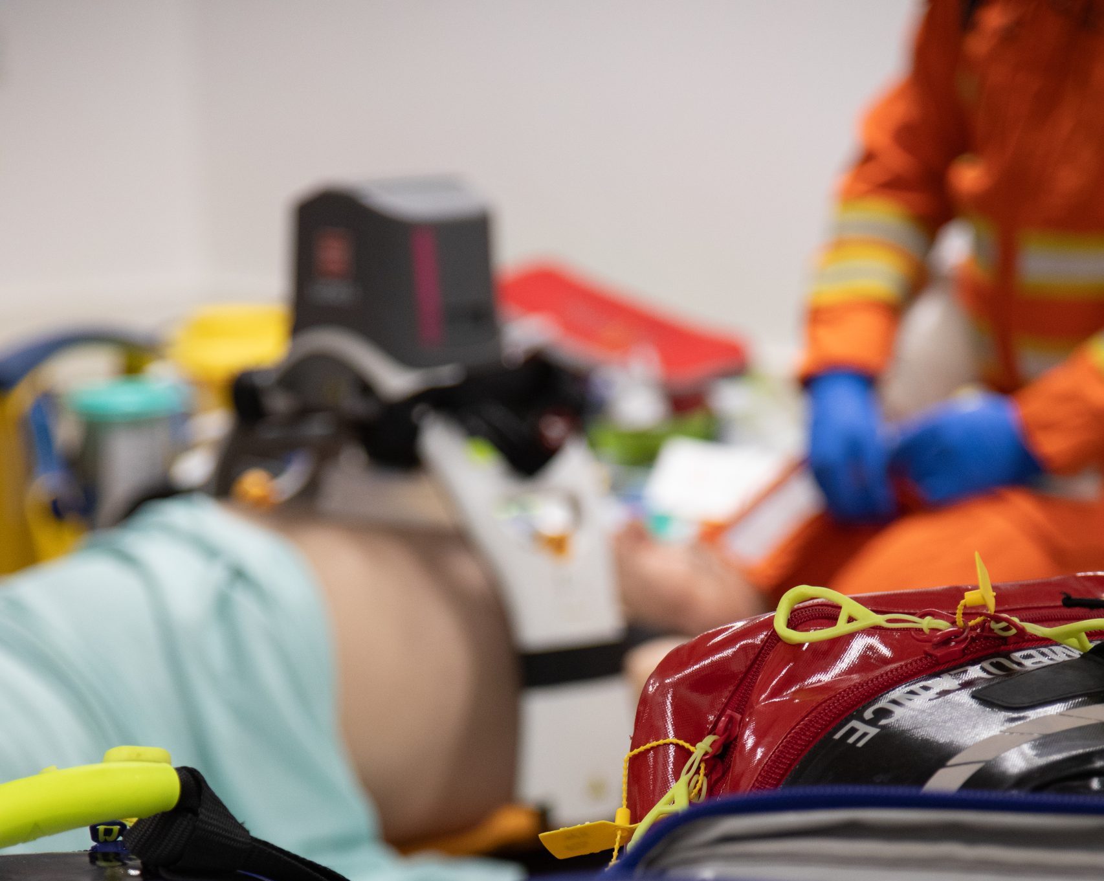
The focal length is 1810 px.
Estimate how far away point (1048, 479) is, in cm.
138.5
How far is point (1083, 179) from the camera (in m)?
1.318
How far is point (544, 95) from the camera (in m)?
2.726
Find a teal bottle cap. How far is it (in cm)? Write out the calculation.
Location: (127, 400)
Opposite edges: (65, 402), (187, 397)
Span in pixels = √((187 − 65)² + (402 − 397)²) = 122 px
True span ≈ 12.9 cm
Distance = focal length × true span ÷ span in pixels = 1810 × 12.9 ÷ 122 = 191.4 cm
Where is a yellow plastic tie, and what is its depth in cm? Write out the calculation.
Location: (622, 818)
Opposite edges: (558, 858), (714, 736)
Span in pixels = √((714 − 558)² + (858 − 736)²) = 198 px
True span ≈ 8.5 cm
Distance = focal length × true span ÷ span in pixels = 1810 × 8.5 ÷ 198 = 77.7 cm
